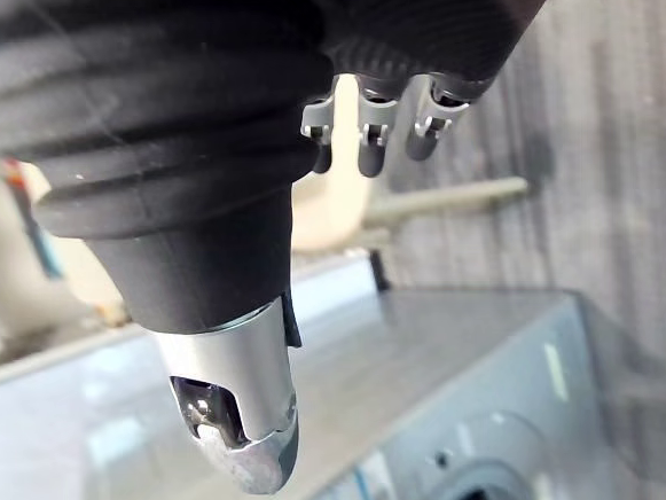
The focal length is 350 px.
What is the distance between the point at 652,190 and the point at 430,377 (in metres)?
0.445

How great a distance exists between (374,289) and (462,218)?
0.342m

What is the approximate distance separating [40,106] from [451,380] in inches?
20.58

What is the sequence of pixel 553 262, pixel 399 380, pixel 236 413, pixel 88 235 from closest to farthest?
1. pixel 88 235
2. pixel 236 413
3. pixel 399 380
4. pixel 553 262

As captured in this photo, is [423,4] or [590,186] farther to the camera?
[590,186]

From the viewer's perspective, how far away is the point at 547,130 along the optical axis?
0.619 metres

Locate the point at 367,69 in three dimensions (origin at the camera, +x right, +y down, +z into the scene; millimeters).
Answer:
(8, -41, 79)

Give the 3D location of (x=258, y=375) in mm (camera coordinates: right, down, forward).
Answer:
(-17, 29, 79)

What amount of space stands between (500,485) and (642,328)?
1.163 feet

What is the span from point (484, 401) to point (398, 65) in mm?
557

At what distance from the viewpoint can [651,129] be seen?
51.0 centimetres

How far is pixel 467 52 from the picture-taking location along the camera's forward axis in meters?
0.077

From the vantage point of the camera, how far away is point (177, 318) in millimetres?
67

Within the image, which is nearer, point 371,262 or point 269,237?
point 269,237

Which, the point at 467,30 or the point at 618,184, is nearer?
the point at 467,30

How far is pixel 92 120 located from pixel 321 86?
0.036 metres

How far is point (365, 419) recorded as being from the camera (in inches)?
16.66

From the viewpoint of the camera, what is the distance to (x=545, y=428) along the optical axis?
618mm

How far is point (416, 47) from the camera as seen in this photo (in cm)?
7.3

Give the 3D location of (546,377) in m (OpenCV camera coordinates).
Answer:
(0.383, 0.230, 0.619)

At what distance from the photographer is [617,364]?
0.620 metres

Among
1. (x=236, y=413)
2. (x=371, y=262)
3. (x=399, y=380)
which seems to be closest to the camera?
(x=236, y=413)

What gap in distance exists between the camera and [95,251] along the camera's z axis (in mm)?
63
